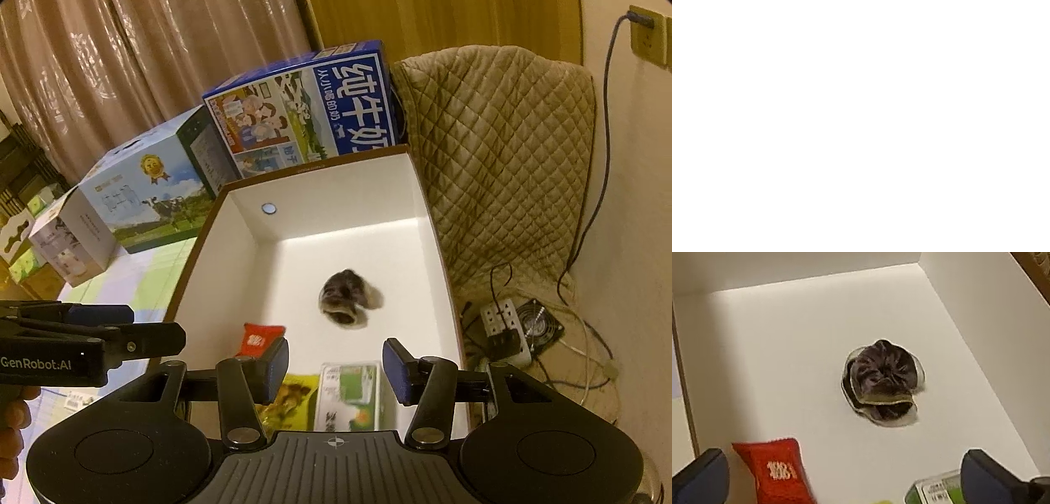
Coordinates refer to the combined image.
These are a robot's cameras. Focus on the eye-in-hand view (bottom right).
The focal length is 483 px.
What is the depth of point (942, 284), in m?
0.445
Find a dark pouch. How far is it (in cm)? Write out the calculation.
Position in the image: (881, 381)
Opposite edges: (866, 418), (897, 345)
Apparent size = √((897 − 866)² + (418 − 345)²) = 79 px
Physical size ≈ 5.9 cm
Distance from the camera = focal length × physical size / apparent size = 483 × 5.9 / 79 = 36.1 cm
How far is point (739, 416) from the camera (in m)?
0.341
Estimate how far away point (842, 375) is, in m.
0.373
